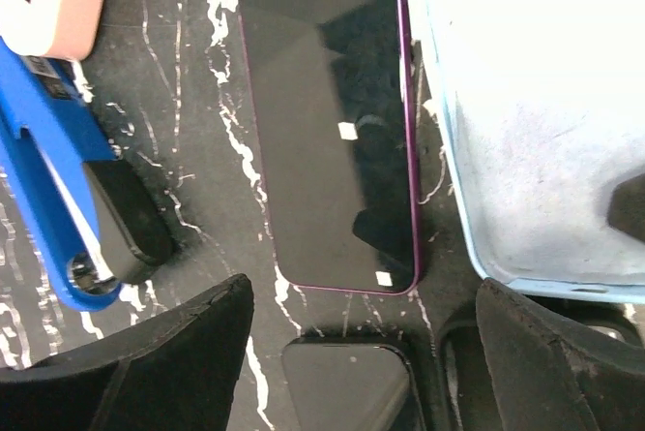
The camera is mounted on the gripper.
[request] Along the gripper's pointing direction, how far is the fingertip plane from the beige case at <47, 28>? Use cm. Use a full sentence.
[reply] Along where the gripper points, the separation between its tips and the beige case is 12.3 centimetres.
[request] Along the gripper's pointing direction, how far is the fingertip plane from the purple phone at <327, 46>? Use cm. Use a full sentence.
[reply] Along where the gripper points, the separation between its tips and the purple phone at <327, 46> is 8.5 centimetres.
[request] Find the depth of the bare dark phone at <352, 389>. Use cm. Use a full sentence.
[reply] From where the picture was taken, the bare dark phone at <352, 389> is about 19.9 centimetres away.
